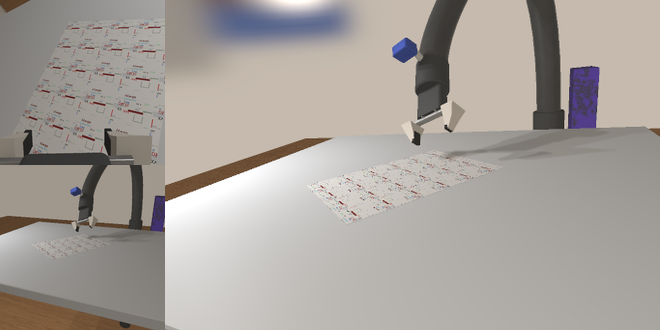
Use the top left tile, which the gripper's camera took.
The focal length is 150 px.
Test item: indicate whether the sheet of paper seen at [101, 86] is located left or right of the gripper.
right
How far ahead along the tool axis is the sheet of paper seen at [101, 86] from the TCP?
roughly 8 centimeters
